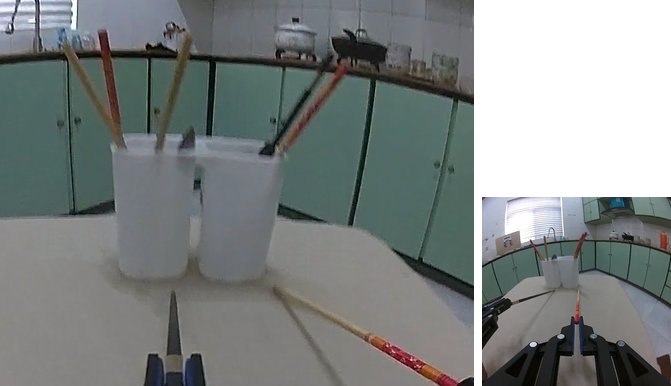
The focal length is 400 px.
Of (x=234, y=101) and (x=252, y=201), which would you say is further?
(x=234, y=101)

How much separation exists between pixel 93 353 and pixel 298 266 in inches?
9.30

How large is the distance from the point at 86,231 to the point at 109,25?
2.156m

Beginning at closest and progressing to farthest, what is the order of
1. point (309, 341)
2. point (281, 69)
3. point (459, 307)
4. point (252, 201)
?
point (309, 341) → point (252, 201) → point (459, 307) → point (281, 69)

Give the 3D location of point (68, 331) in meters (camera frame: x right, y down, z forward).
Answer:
(-0.125, 0.101, 0.264)

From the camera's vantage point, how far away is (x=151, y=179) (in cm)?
32.2

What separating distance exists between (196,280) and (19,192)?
1430mm

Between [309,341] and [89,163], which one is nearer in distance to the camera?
[309,341]

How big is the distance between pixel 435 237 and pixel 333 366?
1.484 metres

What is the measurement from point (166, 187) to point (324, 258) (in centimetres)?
20.6

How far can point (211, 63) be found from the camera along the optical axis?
217.4cm

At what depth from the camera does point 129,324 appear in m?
0.284

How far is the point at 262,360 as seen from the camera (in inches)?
10.40

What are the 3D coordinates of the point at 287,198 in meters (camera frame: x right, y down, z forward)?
(0.260, 0.027, 2.024)

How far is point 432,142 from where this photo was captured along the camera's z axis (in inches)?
58.33

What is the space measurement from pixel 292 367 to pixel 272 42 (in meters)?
2.568

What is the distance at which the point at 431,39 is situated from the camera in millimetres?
1858

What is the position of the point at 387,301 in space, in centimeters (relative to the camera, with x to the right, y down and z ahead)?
(15.1, 9.9, 36.3)

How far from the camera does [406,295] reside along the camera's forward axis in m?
0.377

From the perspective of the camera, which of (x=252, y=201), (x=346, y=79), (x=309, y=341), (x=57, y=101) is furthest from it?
(x=346, y=79)

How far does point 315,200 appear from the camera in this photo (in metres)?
1.916

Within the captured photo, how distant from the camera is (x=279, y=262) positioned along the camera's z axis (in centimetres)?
41.5

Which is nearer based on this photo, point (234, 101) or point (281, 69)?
point (281, 69)
